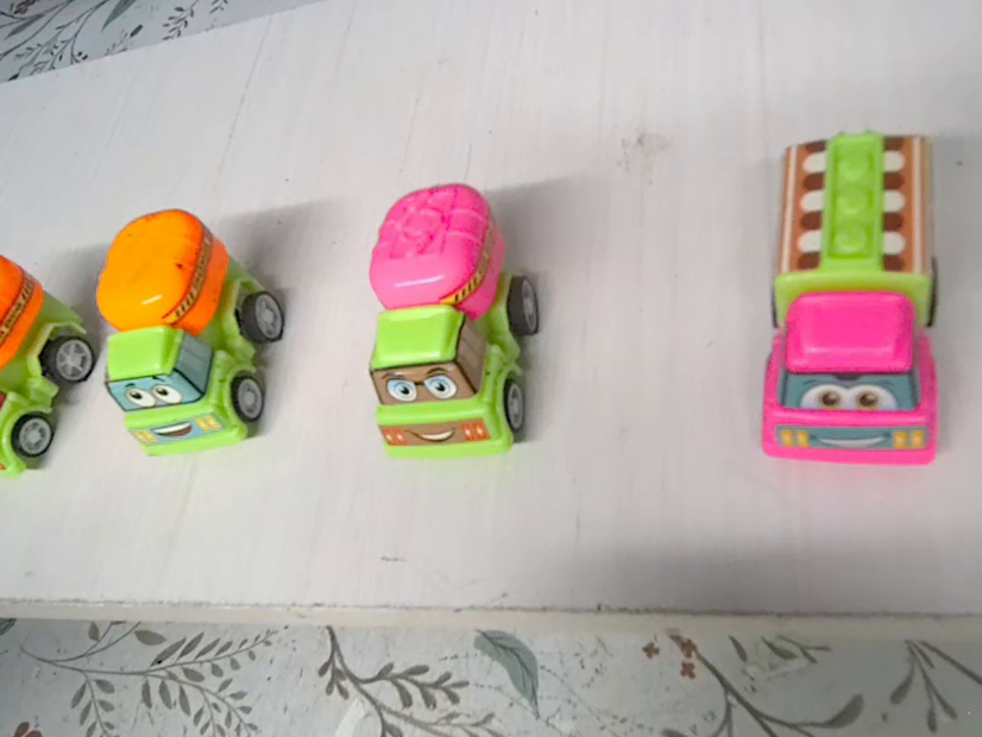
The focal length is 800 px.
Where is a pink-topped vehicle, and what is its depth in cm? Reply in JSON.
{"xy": [849, 369], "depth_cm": 13.1}
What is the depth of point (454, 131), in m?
0.227
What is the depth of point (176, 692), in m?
0.251
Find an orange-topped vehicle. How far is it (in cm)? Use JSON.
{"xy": [1, 344], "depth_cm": 21.0}
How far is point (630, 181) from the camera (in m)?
0.199
